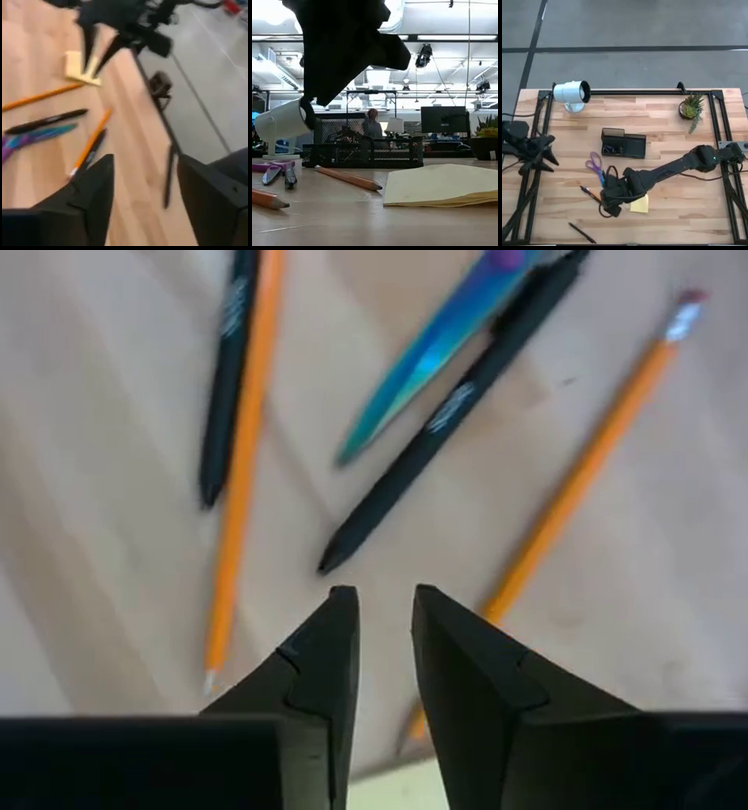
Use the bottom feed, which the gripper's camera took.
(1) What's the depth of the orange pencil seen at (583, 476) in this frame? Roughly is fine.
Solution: around 18 centimetres
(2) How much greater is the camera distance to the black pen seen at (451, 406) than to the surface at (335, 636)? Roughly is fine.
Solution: around 9 centimetres
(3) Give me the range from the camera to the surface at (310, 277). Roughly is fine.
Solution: around 18 centimetres
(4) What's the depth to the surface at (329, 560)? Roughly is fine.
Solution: around 18 centimetres
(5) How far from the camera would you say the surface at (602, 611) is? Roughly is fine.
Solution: around 18 centimetres
